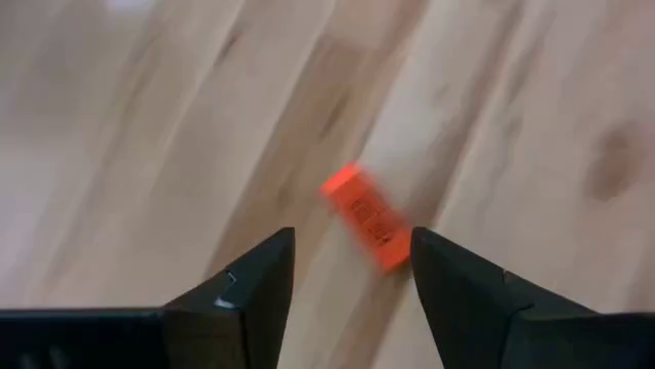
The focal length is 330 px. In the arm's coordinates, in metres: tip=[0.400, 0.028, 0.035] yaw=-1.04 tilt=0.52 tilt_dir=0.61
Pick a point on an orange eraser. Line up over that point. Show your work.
Orange eraser: pixel (349, 189)
Spot straight below the gripper: (356, 245)
Error right in the picture: about -0.004 m
Error up in the picture: about 0.025 m
Picture right, in the arm's axes = (cos(yaw), sin(yaw)) = (cos(-1.04), sin(-1.04)) = (0.506, -0.862)
Picture up, in the arm's axes = (-sin(yaw), cos(yaw)) = (0.862, 0.506)
Move = error right * picture right + error up * picture up = -0.004 * (0.506, -0.862) + 0.025 * (0.862, 0.506) = (0.020, 0.016) m
Target = tip + move = (0.400, 0.028) + (0.020, 0.016) = (0.420, 0.044) m
Length of the move = sqrt(0.020^2 + 0.016^2) = 0.026 m
Lined up before moving (within 0.02 m)? 0.026 >= 0.02, so no
